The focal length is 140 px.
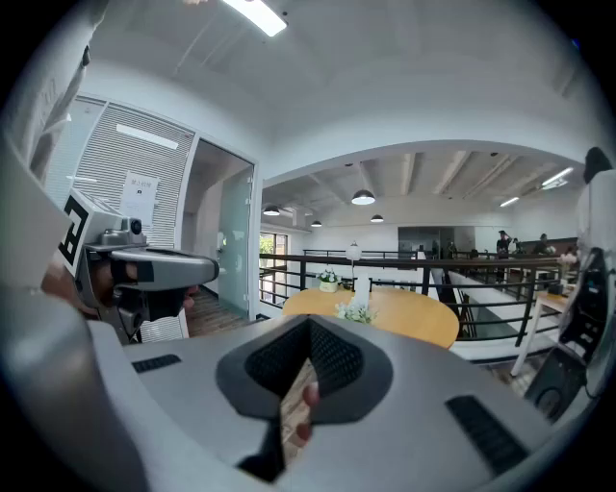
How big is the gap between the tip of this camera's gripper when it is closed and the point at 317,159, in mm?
1757

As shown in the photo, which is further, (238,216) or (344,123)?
(238,216)

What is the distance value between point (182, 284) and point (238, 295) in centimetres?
207.8

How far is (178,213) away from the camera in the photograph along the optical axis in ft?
3.440

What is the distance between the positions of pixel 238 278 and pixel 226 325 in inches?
25.30

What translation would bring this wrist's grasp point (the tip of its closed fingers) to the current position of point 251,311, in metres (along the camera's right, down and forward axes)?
(-0.752, 0.856, 1.645)

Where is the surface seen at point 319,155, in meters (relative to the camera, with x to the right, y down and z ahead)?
(0.121, -1.033, 1.526)

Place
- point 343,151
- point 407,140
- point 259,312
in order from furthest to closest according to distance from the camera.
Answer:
point 259,312 → point 343,151 → point 407,140

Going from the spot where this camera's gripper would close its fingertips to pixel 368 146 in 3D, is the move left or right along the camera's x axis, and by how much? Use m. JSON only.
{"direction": "right", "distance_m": 0.599}

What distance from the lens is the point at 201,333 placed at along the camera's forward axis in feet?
4.122

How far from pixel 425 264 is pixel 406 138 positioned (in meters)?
1.161

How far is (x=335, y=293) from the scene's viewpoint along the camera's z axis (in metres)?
0.955

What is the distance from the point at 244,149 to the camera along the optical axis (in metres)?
1.614

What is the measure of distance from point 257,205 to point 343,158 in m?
1.224

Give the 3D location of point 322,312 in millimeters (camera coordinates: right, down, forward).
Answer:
(67, 328, 646)

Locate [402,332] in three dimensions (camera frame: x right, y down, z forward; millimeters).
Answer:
(350, 329, 433)

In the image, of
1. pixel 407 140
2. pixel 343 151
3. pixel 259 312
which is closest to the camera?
pixel 407 140

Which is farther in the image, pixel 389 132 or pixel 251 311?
pixel 251 311

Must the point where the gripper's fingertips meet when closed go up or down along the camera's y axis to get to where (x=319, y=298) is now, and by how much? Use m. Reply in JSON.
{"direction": "down", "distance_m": 0.284}

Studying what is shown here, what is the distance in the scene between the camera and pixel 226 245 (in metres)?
2.028

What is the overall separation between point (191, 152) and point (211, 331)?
1978mm

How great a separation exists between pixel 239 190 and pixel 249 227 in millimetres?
650

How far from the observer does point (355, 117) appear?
130.3cm

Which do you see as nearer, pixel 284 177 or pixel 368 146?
pixel 368 146

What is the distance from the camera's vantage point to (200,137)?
1.128 m

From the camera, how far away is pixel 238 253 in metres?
1.864

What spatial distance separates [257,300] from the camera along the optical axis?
72.40 inches
